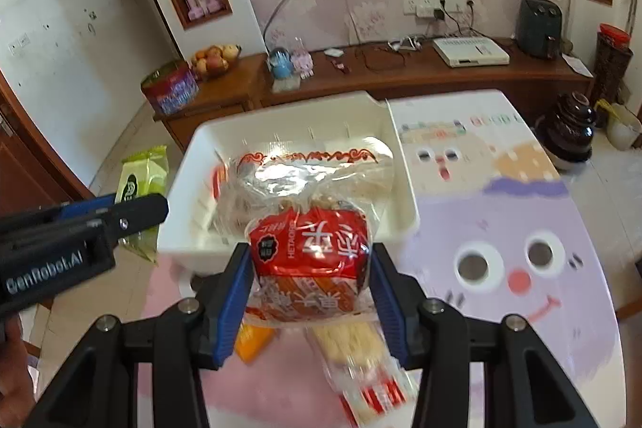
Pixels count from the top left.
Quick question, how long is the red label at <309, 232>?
5.0 centimeters

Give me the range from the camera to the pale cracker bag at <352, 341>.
24.6 centimeters

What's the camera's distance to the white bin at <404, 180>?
31.5 centimeters

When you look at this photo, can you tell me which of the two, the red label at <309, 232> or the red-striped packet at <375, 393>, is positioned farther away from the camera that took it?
the red-striped packet

